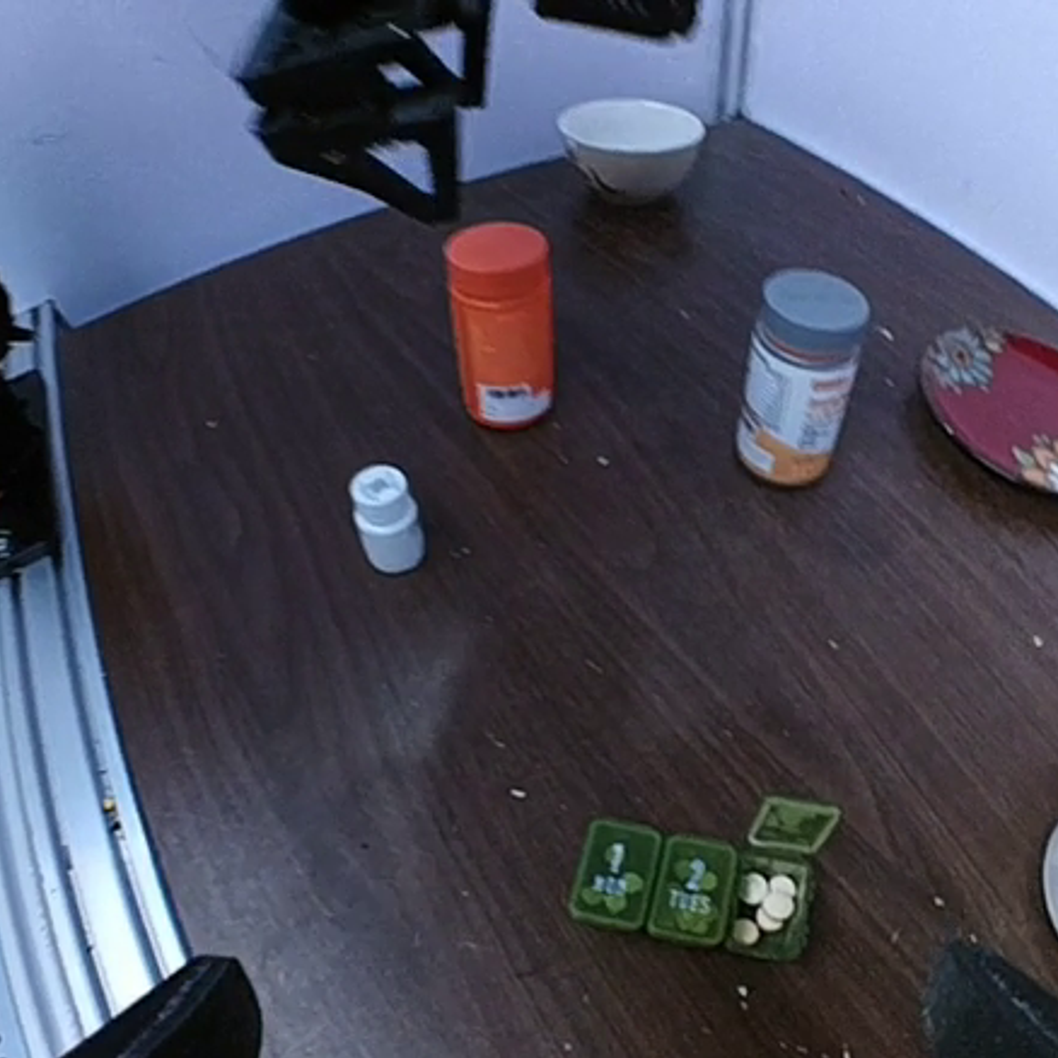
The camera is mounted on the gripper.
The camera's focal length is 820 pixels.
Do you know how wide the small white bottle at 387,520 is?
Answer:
0.029 metres.
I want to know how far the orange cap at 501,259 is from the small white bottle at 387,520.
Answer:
0.140 metres.
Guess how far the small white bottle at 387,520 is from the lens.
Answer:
0.374 metres.
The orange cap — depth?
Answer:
0.385 metres.
